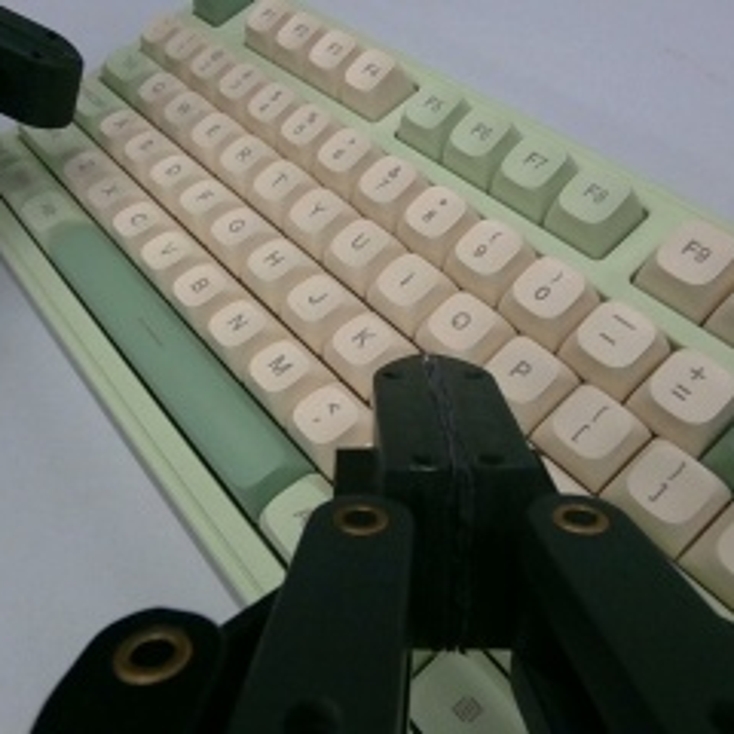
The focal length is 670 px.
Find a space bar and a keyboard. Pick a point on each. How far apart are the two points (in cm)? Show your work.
Space bar: at (255, 460), depth ≈ 15.0 cm
Keyboard: at (295, 218), depth ≈ 18.7 cm
Gap across the image ≈ 6.3 cm
Depth gap = 18.7 − 15.0 = 3.7 cm
Total distance = √(gap across the image² + depth gap²) = √(6.3² + 3.7²) = 7.3 cm
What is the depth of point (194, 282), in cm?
18.1
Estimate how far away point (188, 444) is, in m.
0.16
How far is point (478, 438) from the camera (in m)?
0.07
